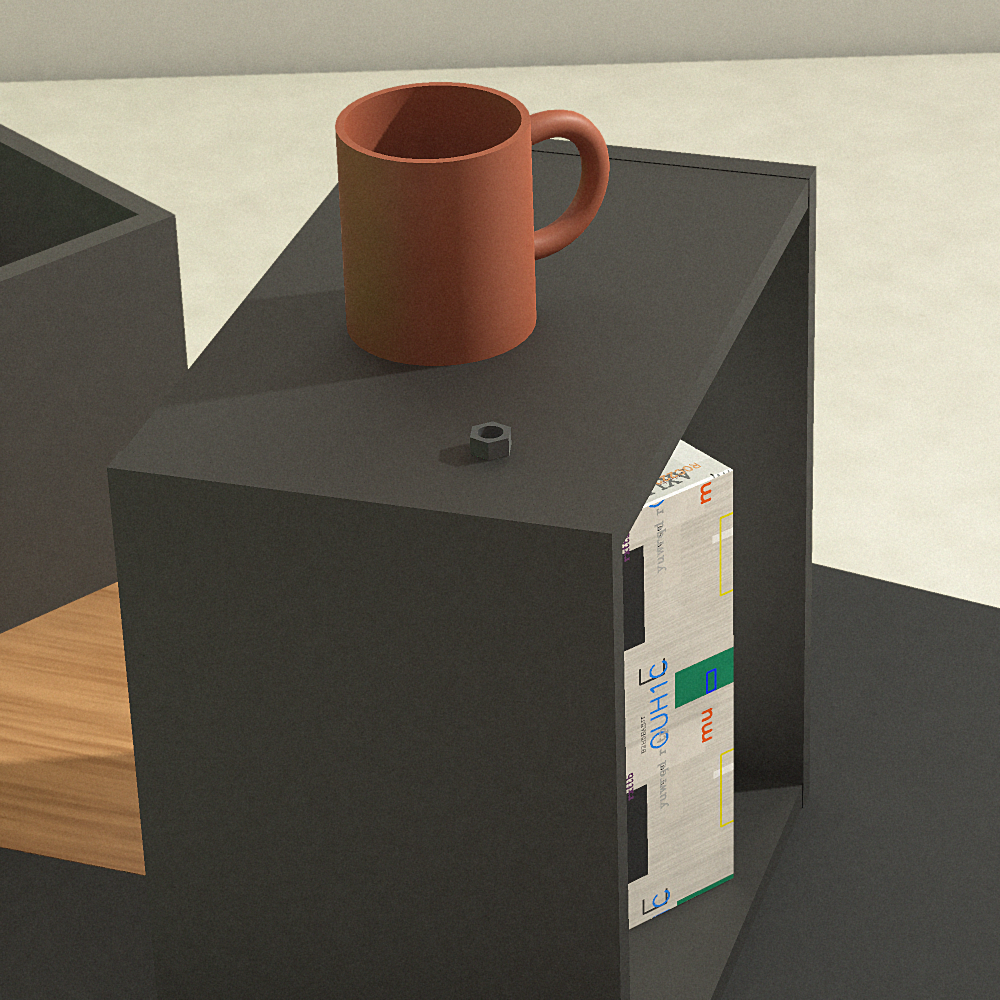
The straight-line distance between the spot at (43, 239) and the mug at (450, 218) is 0.52 meters.
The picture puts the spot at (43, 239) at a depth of 1.76 meters.
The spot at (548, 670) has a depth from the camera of 1.24 meters.
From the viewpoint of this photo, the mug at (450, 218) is 1.28 meters away.
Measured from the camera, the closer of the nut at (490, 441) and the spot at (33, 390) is the nut at (490, 441).
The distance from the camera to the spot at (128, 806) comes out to 1.59 meters.
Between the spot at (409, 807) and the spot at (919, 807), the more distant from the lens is the spot at (919, 807).
